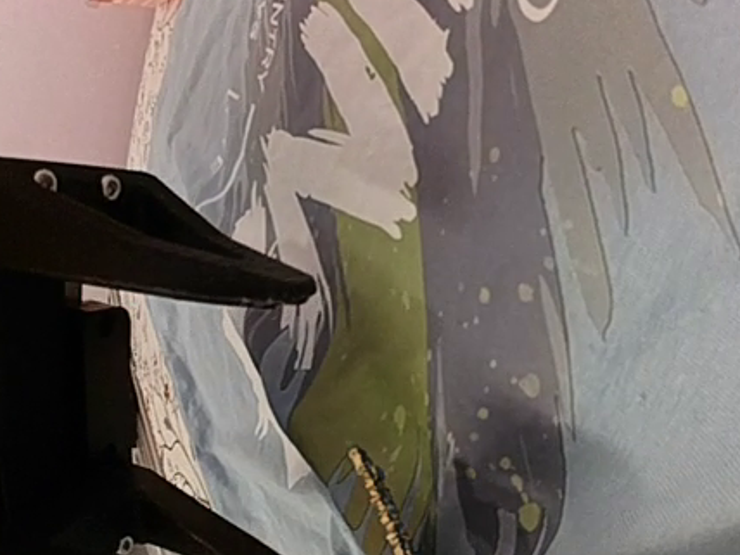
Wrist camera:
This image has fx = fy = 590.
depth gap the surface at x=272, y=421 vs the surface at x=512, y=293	10 cm.
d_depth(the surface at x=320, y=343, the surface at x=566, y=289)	8 cm.
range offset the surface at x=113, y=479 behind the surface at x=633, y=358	7 cm.
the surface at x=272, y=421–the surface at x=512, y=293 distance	12 cm.
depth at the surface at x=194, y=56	37 cm.
